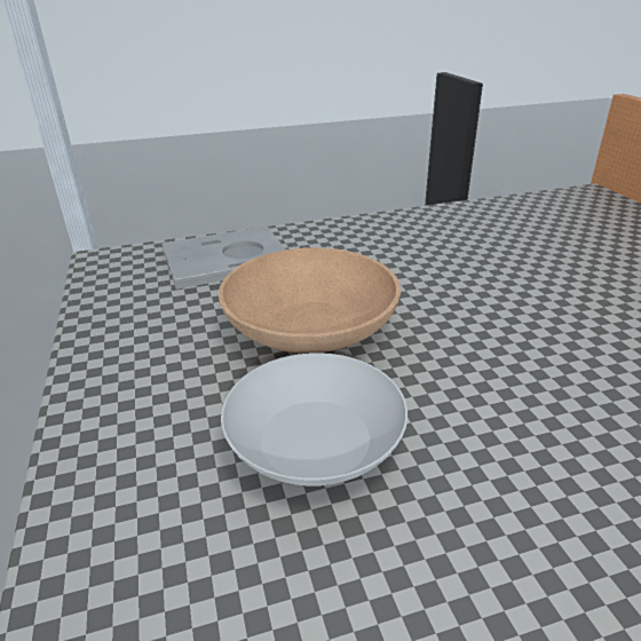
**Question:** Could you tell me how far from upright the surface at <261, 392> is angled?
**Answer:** 41°.

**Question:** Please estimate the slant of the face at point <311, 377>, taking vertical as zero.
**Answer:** 42°.

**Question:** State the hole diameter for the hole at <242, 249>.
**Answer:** 5.5 cm.

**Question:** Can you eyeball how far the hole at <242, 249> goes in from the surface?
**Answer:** 0.6 cm.

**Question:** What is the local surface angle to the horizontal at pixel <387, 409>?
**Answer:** 50°.

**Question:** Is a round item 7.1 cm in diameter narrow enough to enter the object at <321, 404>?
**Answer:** Yes.

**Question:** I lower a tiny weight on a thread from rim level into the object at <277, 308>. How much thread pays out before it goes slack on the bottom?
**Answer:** 4.6 cm.

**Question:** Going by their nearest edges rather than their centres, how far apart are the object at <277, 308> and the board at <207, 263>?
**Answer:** 6.6 cm.

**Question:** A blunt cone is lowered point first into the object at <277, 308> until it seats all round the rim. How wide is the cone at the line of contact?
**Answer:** 17.3 cm.

